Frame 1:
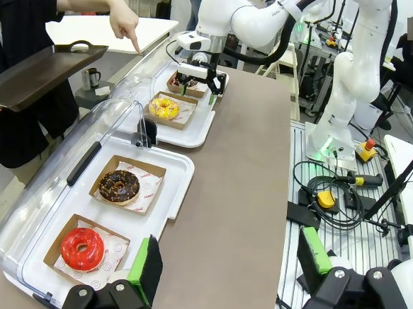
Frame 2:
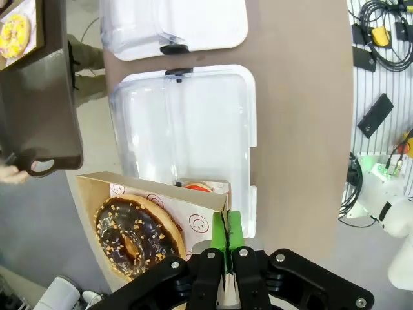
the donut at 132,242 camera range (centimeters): 16.0
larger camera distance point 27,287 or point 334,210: point 27,287
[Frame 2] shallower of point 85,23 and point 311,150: point 311,150
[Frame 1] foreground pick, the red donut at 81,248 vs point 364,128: red donut at 81,248
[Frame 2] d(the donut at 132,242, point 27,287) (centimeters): 457.7
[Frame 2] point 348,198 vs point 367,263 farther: point 367,263
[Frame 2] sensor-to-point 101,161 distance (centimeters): 155.1
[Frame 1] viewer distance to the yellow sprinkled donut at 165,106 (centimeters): 77.9
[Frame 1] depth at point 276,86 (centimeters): 101.3
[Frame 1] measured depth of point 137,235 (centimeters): 50.2
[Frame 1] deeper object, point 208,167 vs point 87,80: point 87,80
